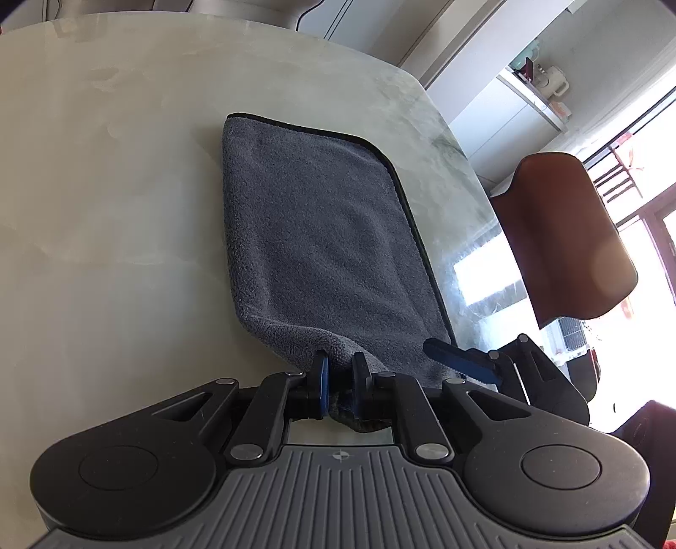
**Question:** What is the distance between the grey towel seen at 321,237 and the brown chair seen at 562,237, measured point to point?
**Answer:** 28.4 inches

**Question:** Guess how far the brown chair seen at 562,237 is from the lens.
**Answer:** 26.1 inches

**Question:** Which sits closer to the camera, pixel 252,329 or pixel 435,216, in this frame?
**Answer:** pixel 252,329

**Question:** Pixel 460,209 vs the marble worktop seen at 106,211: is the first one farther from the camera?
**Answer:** yes

